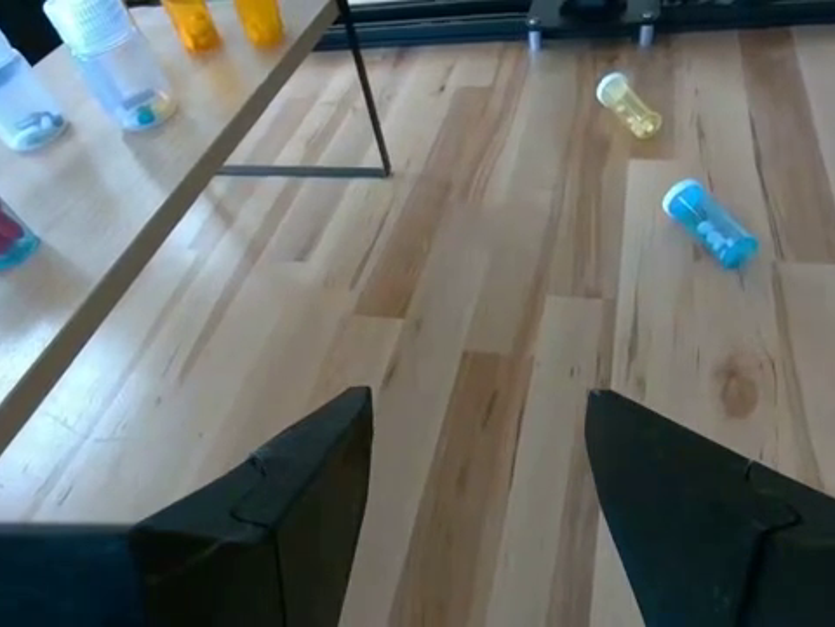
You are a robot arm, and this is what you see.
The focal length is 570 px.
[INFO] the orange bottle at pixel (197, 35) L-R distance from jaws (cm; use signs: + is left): 15.8
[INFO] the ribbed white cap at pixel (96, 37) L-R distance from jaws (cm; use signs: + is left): 17.8
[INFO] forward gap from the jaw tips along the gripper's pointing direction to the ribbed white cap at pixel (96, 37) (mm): 205
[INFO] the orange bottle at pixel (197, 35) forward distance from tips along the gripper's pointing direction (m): 0.280
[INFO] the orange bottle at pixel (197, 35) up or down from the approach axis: up
